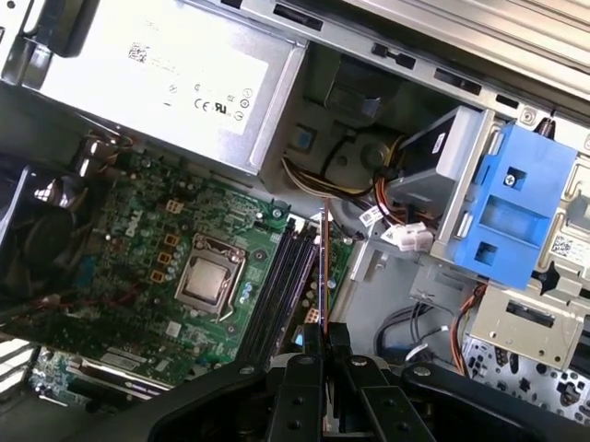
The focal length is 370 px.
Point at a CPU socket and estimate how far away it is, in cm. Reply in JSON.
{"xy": [207, 285], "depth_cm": 34.0}
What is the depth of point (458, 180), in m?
0.200
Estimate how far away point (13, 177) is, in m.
0.205
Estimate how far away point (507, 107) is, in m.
0.197
